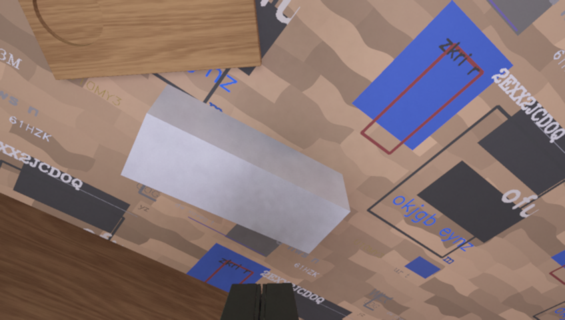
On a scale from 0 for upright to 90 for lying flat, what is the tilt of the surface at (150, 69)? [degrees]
90°
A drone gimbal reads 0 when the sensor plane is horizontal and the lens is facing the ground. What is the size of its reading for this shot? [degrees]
35°
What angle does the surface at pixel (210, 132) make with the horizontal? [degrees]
90°
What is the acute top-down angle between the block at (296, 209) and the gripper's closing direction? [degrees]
33°
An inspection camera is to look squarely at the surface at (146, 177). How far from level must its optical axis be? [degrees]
90°
